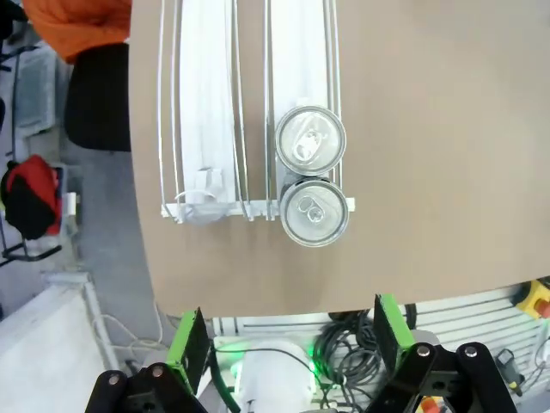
[request] What's the z-distance of point (480,372) from the camera?
[reply] 7.9cm
[request] Give me the range from the camera to point (353,84).
[reply] 35.4cm
[request] Which is closer to where the photo was taken from, point (358,276) or point (62,393)?
[reply] point (358,276)
[request] Give me the depth of point (40,117).
[reply] 106.6cm
[request] which one closer to camera, point (263,359) or point (86,286)?
[reply] point (263,359)
